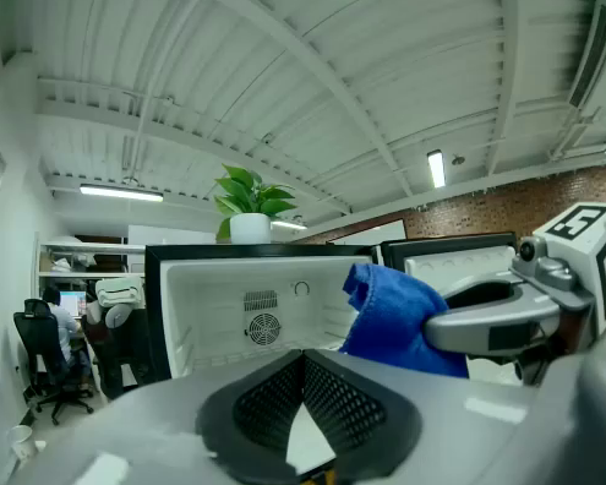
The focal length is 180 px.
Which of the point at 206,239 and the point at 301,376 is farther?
the point at 206,239

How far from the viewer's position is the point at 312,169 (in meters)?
2.983

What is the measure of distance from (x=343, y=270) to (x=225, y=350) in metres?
0.346

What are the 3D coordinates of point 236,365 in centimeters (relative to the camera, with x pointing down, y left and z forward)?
(6.4, 3.4, 8.1)

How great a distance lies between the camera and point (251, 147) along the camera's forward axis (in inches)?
90.98

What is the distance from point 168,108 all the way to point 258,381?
2.427 meters

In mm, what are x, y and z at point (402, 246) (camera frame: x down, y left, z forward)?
(7, -195, 342)

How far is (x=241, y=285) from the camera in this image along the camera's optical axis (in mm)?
444

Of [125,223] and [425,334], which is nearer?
[425,334]

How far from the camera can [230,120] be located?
1.814m

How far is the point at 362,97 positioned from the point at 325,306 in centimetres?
214.2

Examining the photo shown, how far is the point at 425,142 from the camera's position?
225.8cm

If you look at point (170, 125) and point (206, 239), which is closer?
point (170, 125)

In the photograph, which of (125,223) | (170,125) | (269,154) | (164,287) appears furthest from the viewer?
(125,223)

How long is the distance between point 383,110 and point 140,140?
2.926m

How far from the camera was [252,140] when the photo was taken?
2183mm

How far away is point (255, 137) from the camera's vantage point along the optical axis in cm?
214.6

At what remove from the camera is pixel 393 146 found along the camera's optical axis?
237.9 centimetres

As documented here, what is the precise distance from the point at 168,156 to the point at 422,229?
4.672 meters

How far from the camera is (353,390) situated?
0.064m

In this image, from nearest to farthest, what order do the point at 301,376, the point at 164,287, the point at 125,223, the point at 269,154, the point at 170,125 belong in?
the point at 301,376 → the point at 164,287 → the point at 170,125 → the point at 269,154 → the point at 125,223

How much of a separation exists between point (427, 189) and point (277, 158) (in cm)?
323.3

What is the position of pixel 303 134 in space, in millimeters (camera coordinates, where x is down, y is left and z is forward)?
(-1374, -7, 2178)
